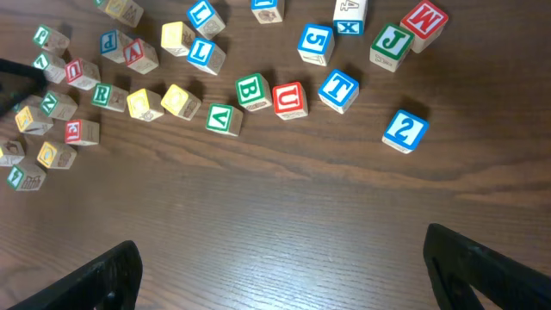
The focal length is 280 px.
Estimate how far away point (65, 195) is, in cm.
41.1
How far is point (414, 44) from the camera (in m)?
0.27
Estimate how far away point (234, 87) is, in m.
0.34
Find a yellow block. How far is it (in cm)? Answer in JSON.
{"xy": [176, 96], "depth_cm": 33.2}
